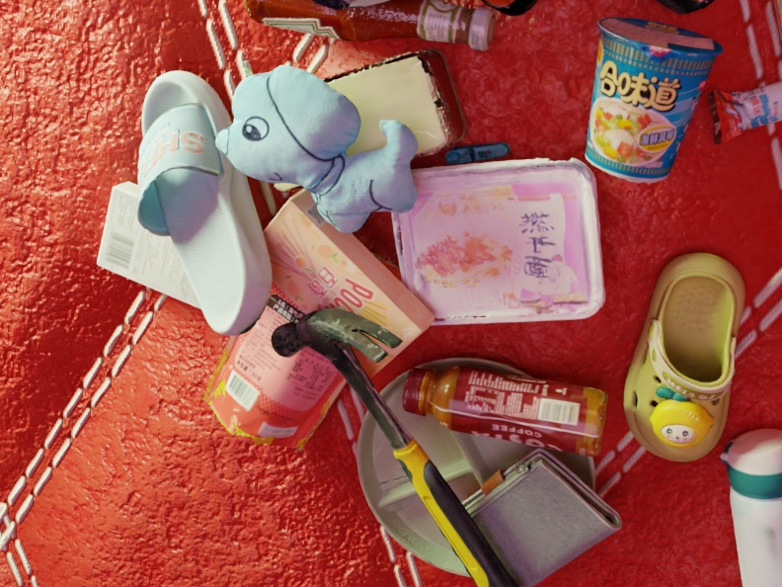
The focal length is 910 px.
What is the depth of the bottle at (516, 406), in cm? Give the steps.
Edges: (402, 391), (604, 425)
Actual span ≈ 17.7 cm
Span in the image = √((604 - 402)² + (425 - 391)²) = 205 px
Distance from the camera = focal length × actual span / span in the image = 910 × 17.7 / 205 = 78.6 cm
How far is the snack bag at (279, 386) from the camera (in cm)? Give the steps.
Edges: (303, 309), (214, 414)
Actual span ≈ 12.7 cm
Span in the image = √((303 - 214)² + (414 - 309)²) = 138 px
Distance from the camera = focal length × actual span / span in the image = 910 × 12.7 / 138 = 83.7 cm
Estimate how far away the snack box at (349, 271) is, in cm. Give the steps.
Edges: (270, 220), (406, 346)
Actual span ≈ 15.9 cm
Span in the image = √((406 - 270)² + (346 - 220)²) = 185 px
Distance from the camera = focal length × actual span / span in the image = 910 × 15.9 / 185 = 78.2 cm
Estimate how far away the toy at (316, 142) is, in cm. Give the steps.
Edges: (231, 99), (416, 200)
Actual span ≈ 16.7 cm
Span in the image = √((416 - 231)² + (200 - 99)²) = 211 px
Distance from the camera = focal length × actual span / span in the image = 910 × 16.7 / 211 = 72.0 cm
